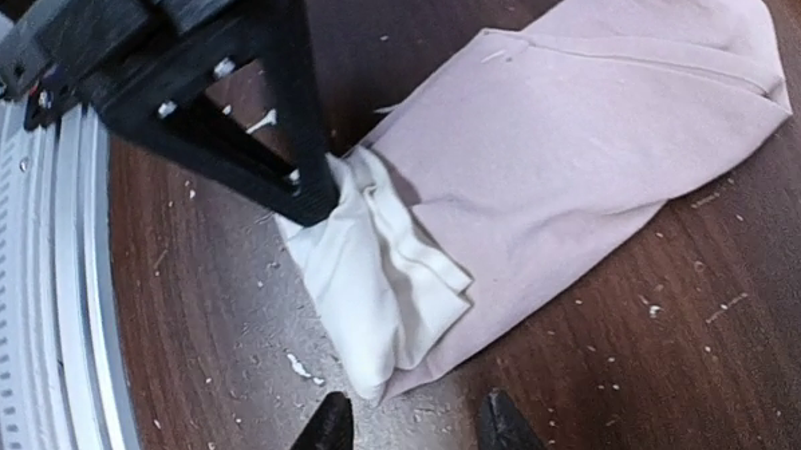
**Question:** How much approach distance remains between the fingertips and the pink fabric at (557, 131) in centimetres?
**Answer:** about 8.4 centimeters

**Question:** Determine the left-right offset of the pink fabric at (557, 131) from the fingertips. I need it in centimetres.
**Answer:** right: 5.1 centimeters

